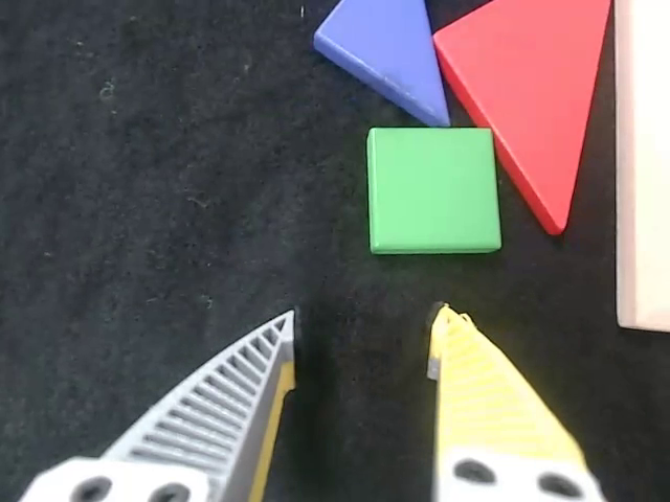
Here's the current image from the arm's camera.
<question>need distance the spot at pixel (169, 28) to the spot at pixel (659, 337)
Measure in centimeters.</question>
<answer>17.3 cm</answer>
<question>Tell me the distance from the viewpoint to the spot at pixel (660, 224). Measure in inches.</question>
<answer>5.3 in</answer>
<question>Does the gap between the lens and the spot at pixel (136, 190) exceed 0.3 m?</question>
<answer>No</answer>
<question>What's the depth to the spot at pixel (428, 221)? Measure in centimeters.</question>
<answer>13.1 cm</answer>
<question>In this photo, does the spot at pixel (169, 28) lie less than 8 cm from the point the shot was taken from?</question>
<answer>No</answer>
